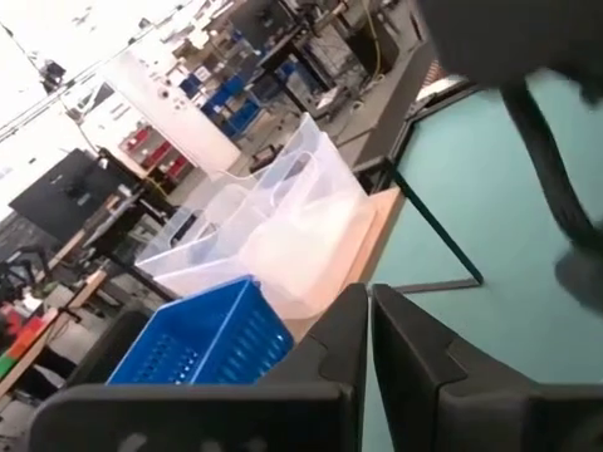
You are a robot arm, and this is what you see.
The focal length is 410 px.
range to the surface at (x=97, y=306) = 280 centimetres
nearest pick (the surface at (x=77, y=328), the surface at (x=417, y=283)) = the surface at (x=417, y=283)
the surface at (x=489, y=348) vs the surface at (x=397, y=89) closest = the surface at (x=489, y=348)
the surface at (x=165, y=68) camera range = 446 centimetres
